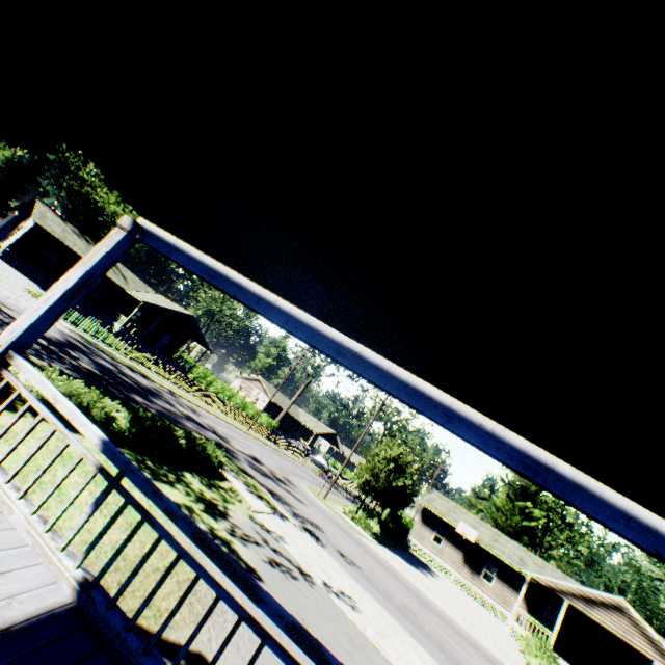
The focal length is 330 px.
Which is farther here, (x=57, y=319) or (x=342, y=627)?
(x=342, y=627)

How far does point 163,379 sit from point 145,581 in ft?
81.6

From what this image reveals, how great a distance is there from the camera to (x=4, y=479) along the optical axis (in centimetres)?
358

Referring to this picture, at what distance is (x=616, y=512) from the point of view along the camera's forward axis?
2.87 m

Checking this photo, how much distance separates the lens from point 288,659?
2.69 metres

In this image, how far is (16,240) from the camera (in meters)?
30.3

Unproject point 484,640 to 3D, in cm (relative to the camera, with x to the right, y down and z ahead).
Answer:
(809, 1637, 1767)

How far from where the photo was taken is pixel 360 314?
10.0 feet

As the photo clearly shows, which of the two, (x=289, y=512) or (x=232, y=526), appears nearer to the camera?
(x=232, y=526)

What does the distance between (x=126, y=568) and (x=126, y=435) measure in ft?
18.1

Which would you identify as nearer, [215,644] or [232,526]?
[215,644]

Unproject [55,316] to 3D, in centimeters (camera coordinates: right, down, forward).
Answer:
(-374, -22, 449)

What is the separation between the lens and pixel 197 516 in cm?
872

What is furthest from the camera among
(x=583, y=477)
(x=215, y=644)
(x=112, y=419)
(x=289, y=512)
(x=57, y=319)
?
(x=289, y=512)

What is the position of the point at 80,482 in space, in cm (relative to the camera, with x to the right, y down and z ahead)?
(-503, 300, 664)

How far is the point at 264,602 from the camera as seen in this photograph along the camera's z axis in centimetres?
286

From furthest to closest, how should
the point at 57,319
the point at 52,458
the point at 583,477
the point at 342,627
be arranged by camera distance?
the point at 342,627 → the point at 57,319 → the point at 52,458 → the point at 583,477

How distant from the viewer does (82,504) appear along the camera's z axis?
606 cm

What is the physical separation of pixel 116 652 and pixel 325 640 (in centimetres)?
628

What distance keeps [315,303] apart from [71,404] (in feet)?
10.2

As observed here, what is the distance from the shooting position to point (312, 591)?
360 inches

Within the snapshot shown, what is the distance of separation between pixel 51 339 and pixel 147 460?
33.3 feet

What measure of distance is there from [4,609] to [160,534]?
110cm
